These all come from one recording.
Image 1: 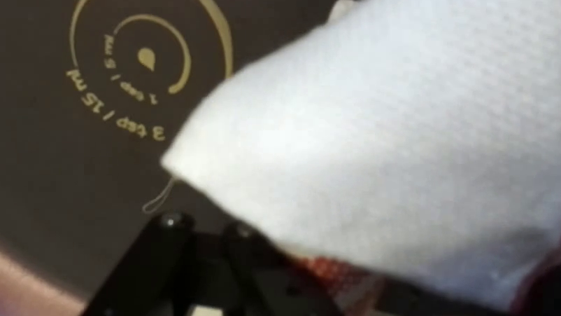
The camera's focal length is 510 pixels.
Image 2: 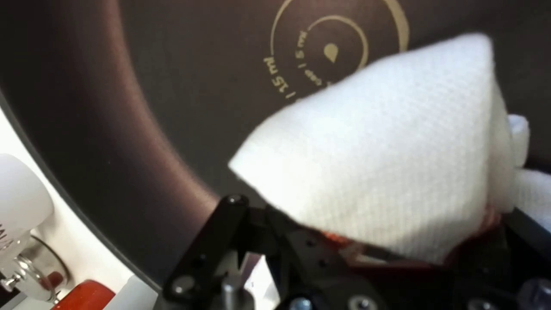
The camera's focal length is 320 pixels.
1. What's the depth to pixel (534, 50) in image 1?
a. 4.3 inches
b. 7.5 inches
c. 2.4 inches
a
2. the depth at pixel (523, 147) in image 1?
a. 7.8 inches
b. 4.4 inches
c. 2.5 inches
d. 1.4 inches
b
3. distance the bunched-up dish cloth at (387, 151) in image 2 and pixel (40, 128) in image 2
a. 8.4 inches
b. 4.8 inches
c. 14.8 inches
a
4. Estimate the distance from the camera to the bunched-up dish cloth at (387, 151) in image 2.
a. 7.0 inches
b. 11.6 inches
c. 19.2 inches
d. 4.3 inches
d
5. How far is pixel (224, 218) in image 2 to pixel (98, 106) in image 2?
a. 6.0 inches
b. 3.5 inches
a
